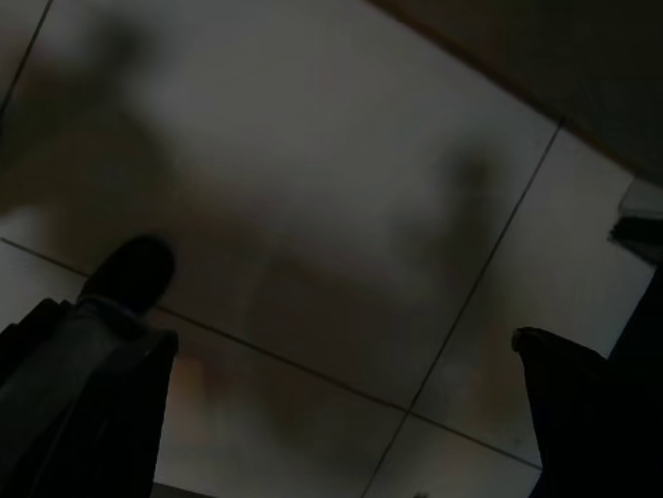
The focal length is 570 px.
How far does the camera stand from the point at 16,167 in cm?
56.9

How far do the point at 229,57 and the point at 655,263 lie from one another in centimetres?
59.9

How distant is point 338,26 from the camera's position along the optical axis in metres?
0.615

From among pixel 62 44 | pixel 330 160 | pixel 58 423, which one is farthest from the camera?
pixel 330 160

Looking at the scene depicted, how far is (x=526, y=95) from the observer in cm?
68.4

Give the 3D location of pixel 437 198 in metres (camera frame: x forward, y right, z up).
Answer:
(0.689, 0.125, 0.060)

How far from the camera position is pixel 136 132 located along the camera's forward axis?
593mm

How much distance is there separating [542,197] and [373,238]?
22.1 cm

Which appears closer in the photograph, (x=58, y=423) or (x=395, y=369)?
(x=58, y=423)

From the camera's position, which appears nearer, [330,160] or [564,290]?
[330,160]

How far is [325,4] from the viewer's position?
0.606 m

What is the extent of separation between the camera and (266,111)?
62.1cm

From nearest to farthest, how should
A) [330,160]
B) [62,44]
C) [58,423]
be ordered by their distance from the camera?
[58,423], [62,44], [330,160]

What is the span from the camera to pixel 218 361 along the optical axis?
66.3cm

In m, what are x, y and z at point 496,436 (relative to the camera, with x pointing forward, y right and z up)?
(0.773, 0.222, -0.251)

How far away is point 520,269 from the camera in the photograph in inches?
28.94

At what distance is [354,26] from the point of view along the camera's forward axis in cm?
61.9

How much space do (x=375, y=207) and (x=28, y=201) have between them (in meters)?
0.378

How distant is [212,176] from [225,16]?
0.165 metres

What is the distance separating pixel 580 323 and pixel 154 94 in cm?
60.4

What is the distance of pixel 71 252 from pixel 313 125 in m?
0.297

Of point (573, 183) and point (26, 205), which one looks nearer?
point (26, 205)

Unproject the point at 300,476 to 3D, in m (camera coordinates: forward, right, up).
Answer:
(0.718, -0.040, -0.288)
